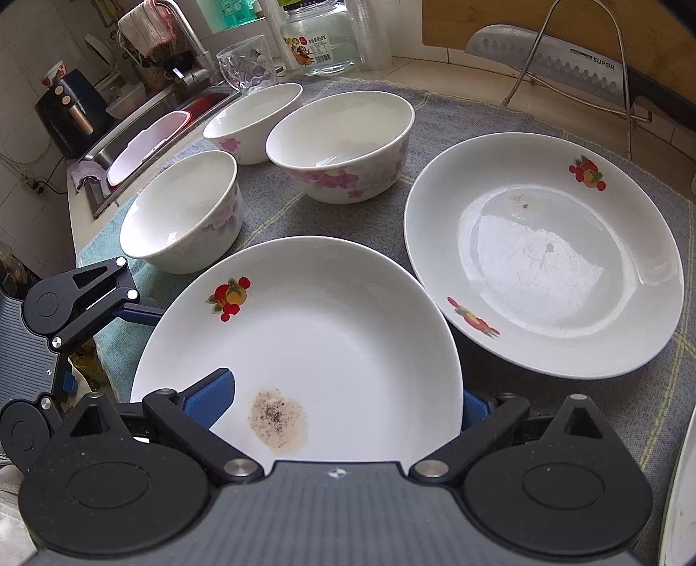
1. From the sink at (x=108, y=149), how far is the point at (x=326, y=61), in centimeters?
79.6 cm
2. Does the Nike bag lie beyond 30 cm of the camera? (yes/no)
not found
